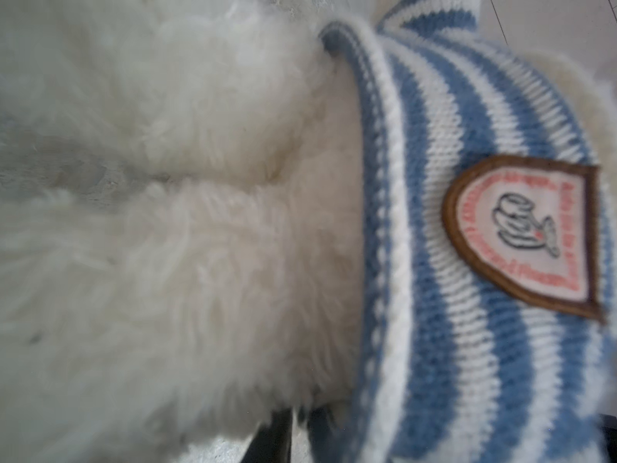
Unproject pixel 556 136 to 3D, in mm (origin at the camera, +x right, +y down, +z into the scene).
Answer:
(62, -22, 65)

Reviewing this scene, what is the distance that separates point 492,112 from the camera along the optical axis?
0.224ft

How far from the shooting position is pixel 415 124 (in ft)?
0.212

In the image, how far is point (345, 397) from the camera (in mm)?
63

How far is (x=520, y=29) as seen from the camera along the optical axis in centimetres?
52.9

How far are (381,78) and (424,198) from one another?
31mm

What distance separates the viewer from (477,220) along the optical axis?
60 millimetres

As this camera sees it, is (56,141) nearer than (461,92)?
No

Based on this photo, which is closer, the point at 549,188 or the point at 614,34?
the point at 549,188

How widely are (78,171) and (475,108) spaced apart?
0.719 ft

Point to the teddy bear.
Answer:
[137,248]

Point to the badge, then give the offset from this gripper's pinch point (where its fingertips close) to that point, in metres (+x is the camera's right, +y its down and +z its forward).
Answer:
[530, 232], offset (0.055, -0.056, -0.027)

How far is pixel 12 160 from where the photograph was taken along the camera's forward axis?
15.6 centimetres

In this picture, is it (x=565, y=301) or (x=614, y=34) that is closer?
(x=565, y=301)

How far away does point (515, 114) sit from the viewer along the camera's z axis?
0.224ft

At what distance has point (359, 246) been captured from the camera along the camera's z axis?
67 millimetres

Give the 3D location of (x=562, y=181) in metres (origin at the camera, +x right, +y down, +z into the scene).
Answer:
(0.068, -0.012, 0.068)

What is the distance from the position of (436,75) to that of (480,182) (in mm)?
31

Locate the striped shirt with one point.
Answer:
(457,361)
